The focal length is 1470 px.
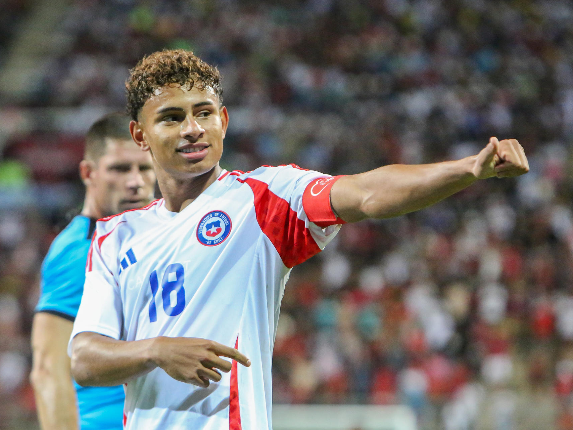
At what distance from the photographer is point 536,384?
59.9 ft

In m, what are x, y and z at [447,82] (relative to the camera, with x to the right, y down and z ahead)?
(3.16, -2.60, 28.82)

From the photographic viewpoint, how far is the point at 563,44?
29.8 meters

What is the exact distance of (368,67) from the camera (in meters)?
30.4

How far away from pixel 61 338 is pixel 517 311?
13.8 meters

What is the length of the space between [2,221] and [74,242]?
18.7 meters

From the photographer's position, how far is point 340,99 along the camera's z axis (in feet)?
95.4

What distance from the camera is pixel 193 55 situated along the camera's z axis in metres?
5.39

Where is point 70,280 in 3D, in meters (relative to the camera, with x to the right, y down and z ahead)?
(-1.02, 0.31, 6.91)

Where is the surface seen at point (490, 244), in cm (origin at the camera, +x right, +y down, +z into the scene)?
(303, 44, 2175)

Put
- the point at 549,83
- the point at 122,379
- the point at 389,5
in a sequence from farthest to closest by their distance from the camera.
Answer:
the point at 389,5
the point at 549,83
the point at 122,379

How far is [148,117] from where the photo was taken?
5.25 meters

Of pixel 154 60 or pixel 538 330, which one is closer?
pixel 154 60

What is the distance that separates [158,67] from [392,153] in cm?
2105

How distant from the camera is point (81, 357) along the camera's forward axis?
4.87 m

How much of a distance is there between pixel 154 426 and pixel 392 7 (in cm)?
2941

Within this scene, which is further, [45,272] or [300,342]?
[300,342]

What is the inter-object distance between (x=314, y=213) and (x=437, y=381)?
46.9 ft

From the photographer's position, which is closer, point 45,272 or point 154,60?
point 154,60

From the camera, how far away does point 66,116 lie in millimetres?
28719

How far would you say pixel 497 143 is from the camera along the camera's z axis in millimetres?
3662

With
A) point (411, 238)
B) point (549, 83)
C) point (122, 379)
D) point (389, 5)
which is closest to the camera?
point (122, 379)

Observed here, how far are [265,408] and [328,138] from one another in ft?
73.7
